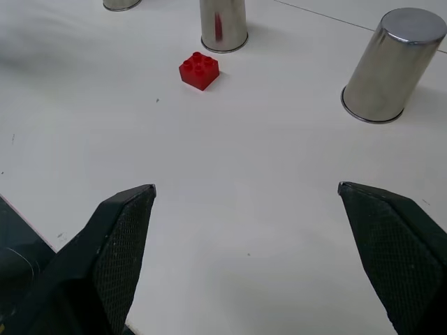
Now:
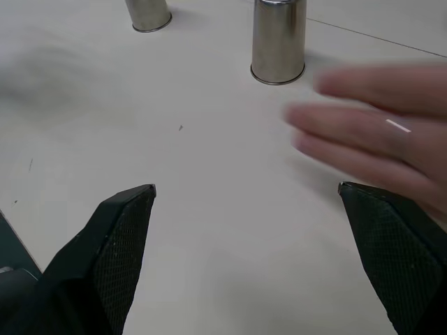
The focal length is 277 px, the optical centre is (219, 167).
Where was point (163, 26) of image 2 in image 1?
[133, 6]
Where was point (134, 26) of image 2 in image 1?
[105, 5]
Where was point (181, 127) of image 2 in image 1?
[155, 101]
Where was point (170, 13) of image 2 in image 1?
out of view
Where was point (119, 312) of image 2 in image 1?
on the gripper
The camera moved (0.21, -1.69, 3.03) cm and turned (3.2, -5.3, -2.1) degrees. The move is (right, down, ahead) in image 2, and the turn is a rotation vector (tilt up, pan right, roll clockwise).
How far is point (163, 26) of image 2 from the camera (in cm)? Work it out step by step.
In image 1: (133, 6)
Lens distortion: small
Without the rotation = (133, 6) rotated by (-3.2, 5.3, 2.1) degrees = (168, 27)
Shift in x = 168 - 163 = 5 px, too small to triangulate
Estimated depth ≈ 38.9 cm
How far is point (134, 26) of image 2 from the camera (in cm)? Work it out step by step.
In image 1: (105, 5)
Lens distortion: small
Without the rotation = (105, 5) rotated by (-3.2, 5.3, 2.1) degrees = (142, 26)
Shift in x = 142 - 134 = 8 px, too small to triangulate
Estimated depth ≈ 39.5 cm
